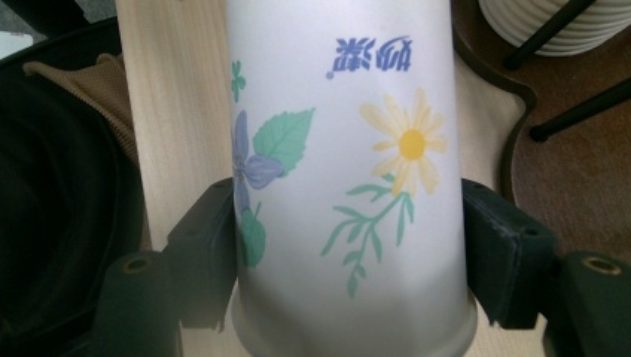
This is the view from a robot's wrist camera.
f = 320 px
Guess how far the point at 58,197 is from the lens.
Approx. 23.0 centimeters

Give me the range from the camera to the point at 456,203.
Approx. 6.2 centimeters

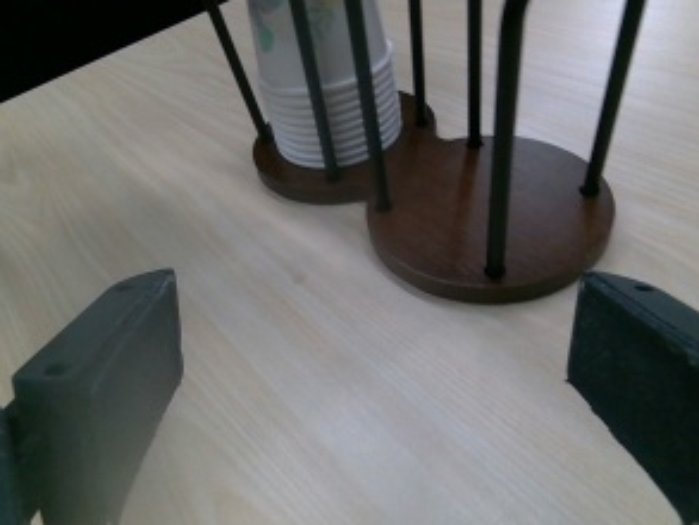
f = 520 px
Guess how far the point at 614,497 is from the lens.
Approx. 15.2 centimeters

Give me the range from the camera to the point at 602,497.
Approx. 15.2 centimeters

